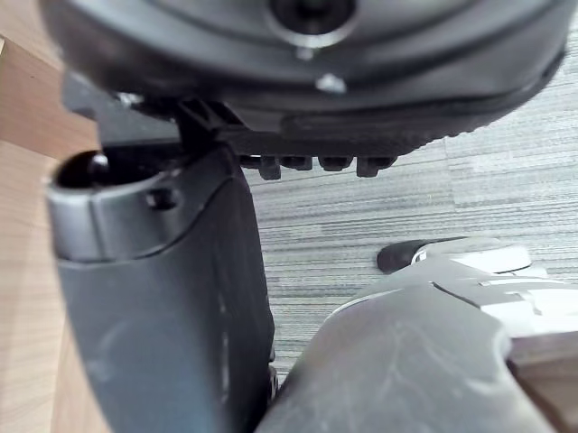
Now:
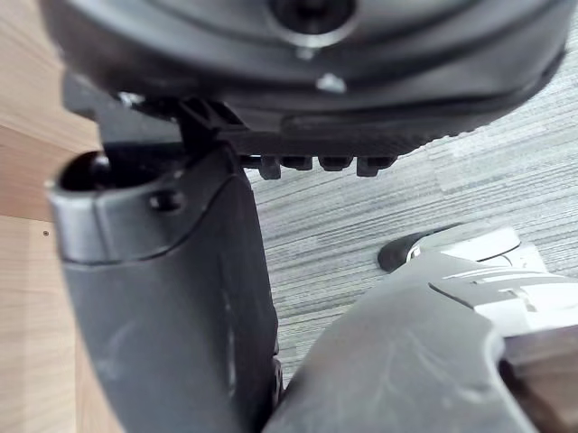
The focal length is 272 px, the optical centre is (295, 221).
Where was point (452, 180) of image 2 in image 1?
[466, 194]
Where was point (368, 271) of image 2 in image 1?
[365, 268]
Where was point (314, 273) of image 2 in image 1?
[312, 261]
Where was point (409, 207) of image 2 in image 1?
[418, 213]
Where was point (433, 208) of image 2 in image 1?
[442, 219]
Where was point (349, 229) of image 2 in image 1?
[355, 224]
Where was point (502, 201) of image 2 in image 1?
[513, 224]
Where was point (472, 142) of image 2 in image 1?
[495, 160]
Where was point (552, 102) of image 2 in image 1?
out of view
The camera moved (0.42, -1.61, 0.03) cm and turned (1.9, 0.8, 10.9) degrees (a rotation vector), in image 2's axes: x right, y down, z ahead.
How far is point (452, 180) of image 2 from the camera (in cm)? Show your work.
Match in image 1: (466, 194)
Lens distortion: small
Without the rotation = (466, 194) rotated by (-1.9, -0.8, -10.9) degrees = (453, 172)
Parallax in y = 172 - 180 = -8 px, too small to triangulate
Depth by eye: about 55.6 cm
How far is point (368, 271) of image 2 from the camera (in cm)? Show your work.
Match in image 1: (365, 268)
Lens distortion: small
Without the rotation = (365, 268) rotated by (-1.9, -0.8, -10.9) degrees = (370, 263)
Parallax in y = 263 - 271 = -8 px, too small to triangulate
Depth by eye: about 58.1 cm
